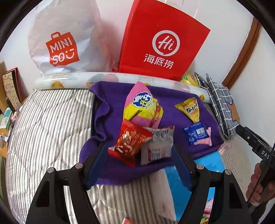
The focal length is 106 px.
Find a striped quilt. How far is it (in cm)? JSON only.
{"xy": [51, 124], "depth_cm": 17.2}
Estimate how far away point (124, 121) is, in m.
0.18
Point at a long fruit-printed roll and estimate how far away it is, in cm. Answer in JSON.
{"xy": [72, 81], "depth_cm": 21.8}
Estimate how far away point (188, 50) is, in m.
0.26
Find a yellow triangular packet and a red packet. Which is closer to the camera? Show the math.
Yellow triangular packet: pixel (189, 108), depth ≈ 27.4 cm
Red packet: pixel (130, 143), depth ≈ 16.5 cm
Depths: 16.5 < 27.4
Closer: red packet
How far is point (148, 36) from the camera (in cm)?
22.3
